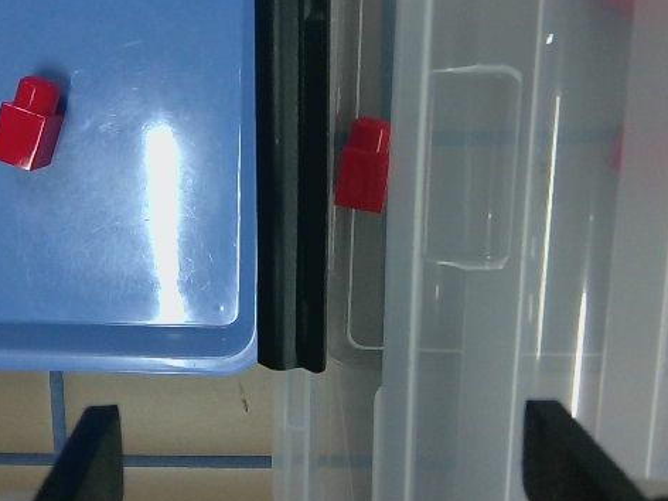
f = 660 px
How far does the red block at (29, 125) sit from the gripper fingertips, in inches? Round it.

approx 12 inches

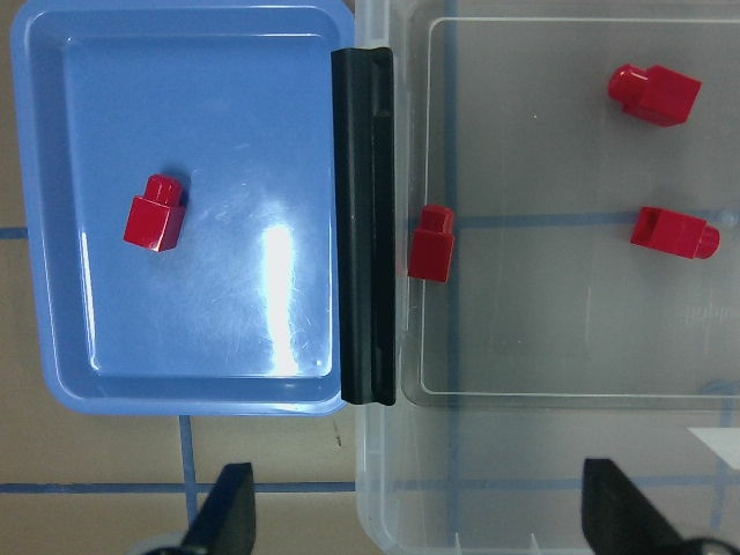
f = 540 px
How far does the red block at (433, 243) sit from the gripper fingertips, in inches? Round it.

approx 10 inches

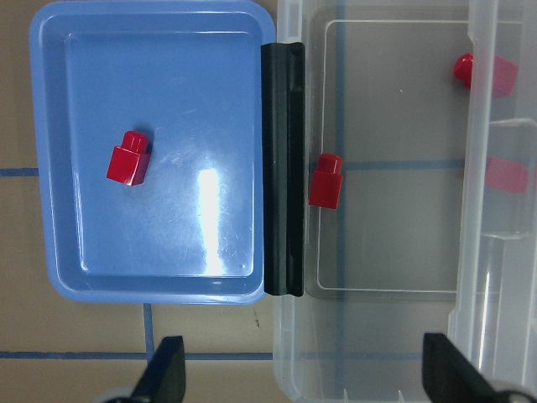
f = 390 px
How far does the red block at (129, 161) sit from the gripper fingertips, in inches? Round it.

approx 13 inches

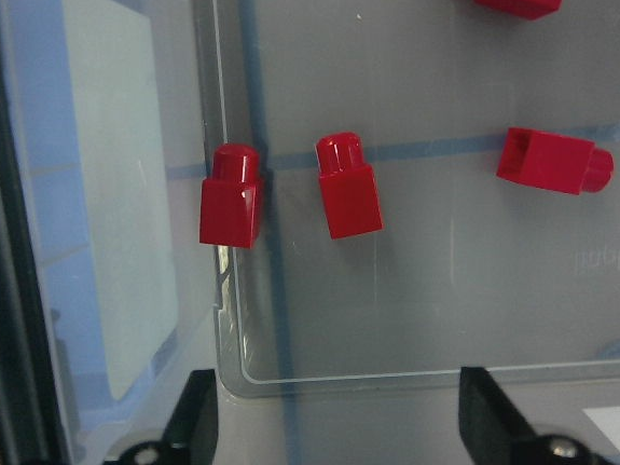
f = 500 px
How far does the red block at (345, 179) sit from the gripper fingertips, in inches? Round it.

approx 5 inches

